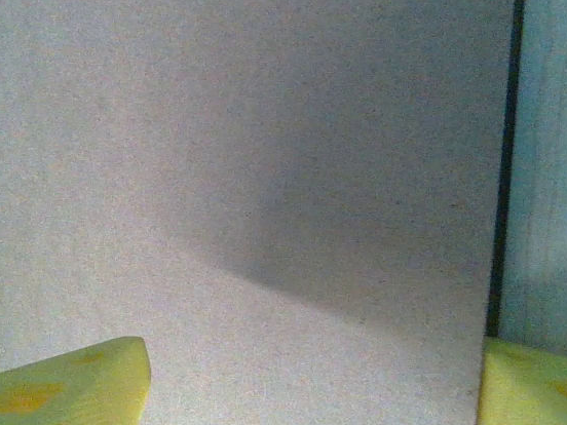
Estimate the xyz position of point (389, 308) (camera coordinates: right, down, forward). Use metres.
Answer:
(0.025, 0.023, 0.094)

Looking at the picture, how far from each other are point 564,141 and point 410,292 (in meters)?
0.04

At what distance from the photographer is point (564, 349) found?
80 millimetres

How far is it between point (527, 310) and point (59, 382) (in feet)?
0.30

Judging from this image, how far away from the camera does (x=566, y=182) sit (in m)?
0.07

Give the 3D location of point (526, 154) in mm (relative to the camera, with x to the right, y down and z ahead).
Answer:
(48, -11, 77)

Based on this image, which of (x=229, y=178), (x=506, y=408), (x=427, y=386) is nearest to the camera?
(x=506, y=408)

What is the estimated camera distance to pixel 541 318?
81mm

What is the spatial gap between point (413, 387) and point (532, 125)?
0.06m

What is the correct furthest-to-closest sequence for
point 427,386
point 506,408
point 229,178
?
point 229,178
point 427,386
point 506,408

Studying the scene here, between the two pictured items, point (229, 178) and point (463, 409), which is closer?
point (463, 409)

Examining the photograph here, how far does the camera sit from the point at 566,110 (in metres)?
0.07

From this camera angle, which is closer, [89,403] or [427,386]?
[89,403]

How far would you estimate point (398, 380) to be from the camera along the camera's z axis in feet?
0.31

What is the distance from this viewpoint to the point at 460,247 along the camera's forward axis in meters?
0.08

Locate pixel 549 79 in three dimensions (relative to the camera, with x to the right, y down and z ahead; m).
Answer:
(0.050, -0.025, 0.074)

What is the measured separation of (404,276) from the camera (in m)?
0.09

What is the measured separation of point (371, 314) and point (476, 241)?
3.0 centimetres

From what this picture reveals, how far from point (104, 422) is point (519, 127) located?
0.320ft

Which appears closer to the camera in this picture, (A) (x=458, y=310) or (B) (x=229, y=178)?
(A) (x=458, y=310)

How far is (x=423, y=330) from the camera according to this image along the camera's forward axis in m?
0.09

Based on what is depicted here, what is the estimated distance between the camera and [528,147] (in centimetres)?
7.7
